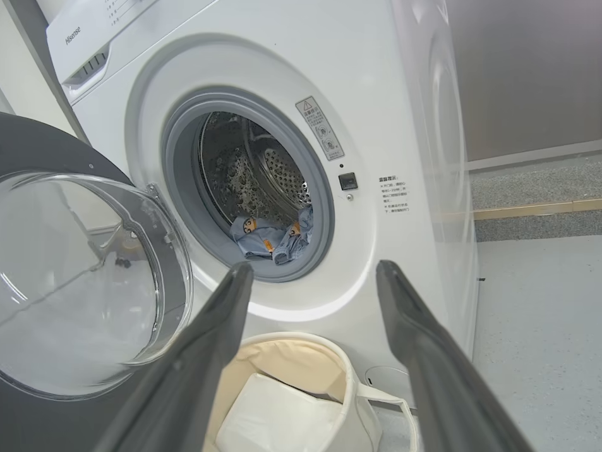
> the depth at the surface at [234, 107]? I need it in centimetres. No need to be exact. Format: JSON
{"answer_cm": 44}
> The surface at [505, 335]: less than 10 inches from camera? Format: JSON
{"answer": false}
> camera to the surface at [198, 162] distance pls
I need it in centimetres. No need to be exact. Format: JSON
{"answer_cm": 63}
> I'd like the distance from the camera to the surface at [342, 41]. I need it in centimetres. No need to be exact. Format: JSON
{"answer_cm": 32}
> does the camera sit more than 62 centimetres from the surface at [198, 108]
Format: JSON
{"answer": false}
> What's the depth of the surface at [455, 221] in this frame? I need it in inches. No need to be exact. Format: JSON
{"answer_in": 20}
